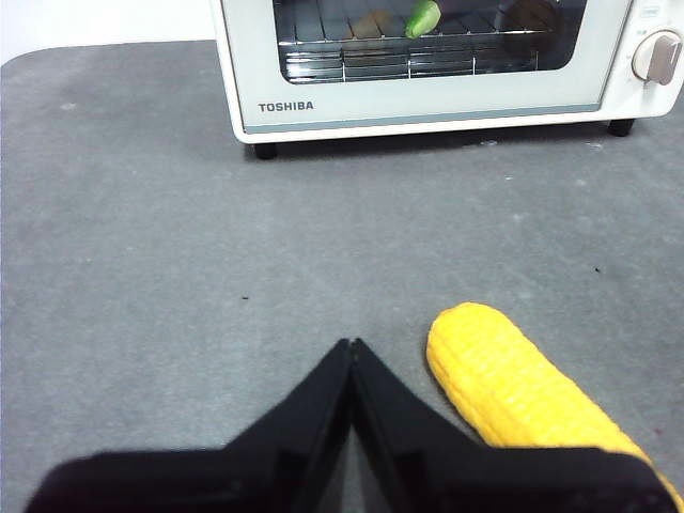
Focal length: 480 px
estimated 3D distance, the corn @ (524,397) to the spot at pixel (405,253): 14.8 cm
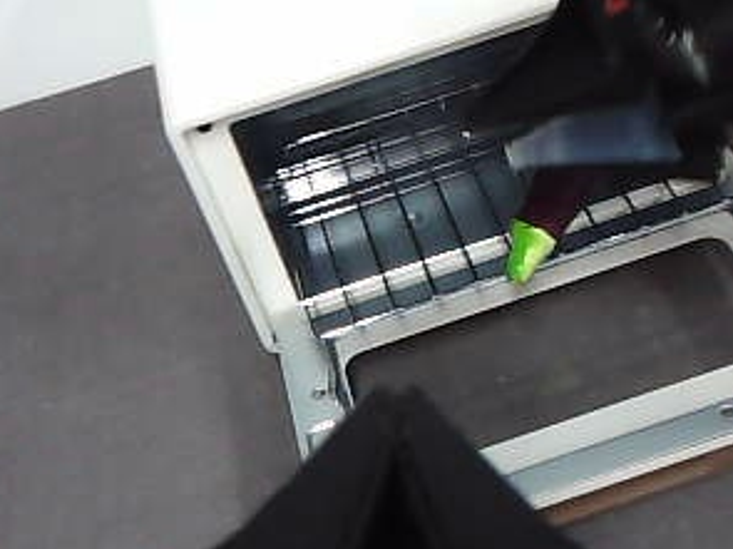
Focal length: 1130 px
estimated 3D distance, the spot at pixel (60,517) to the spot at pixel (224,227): 20.1 cm
